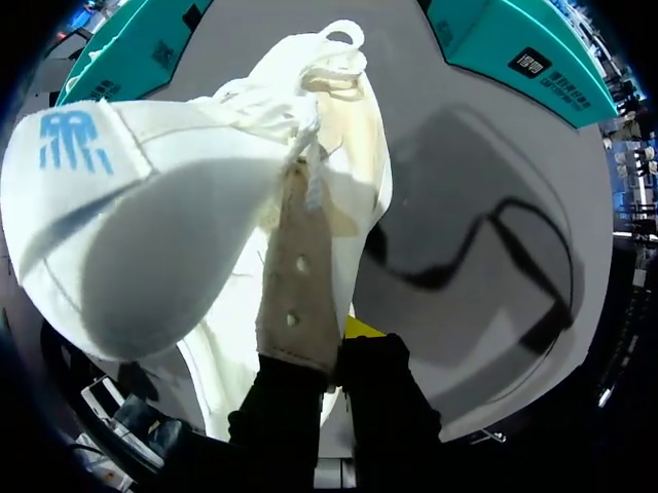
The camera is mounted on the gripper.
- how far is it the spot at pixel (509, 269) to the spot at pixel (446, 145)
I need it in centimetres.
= 17.0
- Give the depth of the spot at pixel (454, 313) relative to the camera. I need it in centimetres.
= 20.8
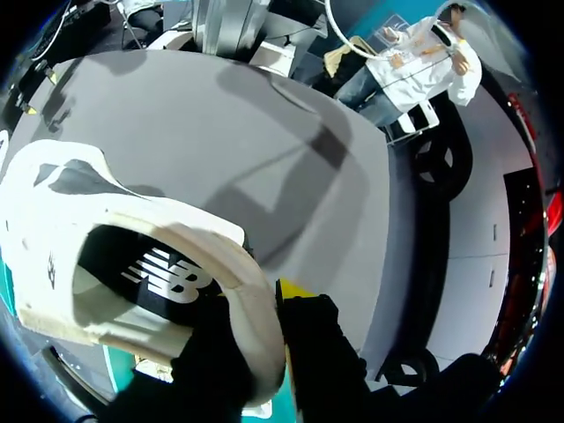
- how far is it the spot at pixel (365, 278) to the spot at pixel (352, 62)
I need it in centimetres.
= 189.6
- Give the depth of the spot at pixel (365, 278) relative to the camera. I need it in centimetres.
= 46.1
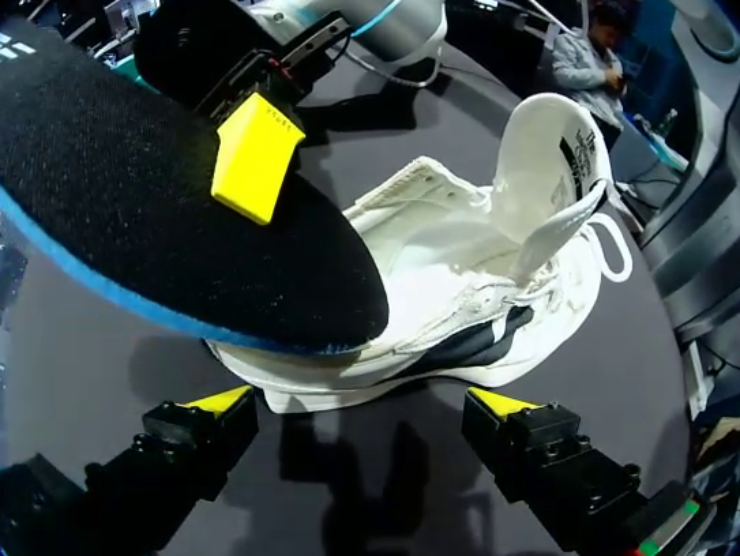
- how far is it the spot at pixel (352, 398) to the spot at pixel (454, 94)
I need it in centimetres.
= 48.6
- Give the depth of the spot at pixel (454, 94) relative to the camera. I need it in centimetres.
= 41.0
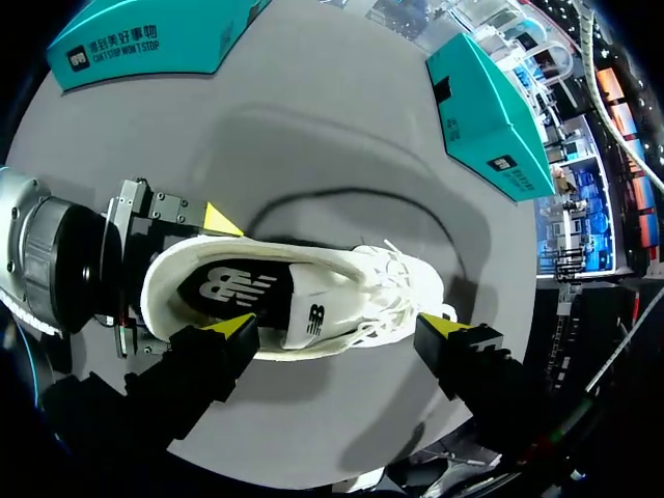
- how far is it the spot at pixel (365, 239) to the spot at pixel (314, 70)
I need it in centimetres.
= 25.9
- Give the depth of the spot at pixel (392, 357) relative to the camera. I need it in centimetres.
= 26.2
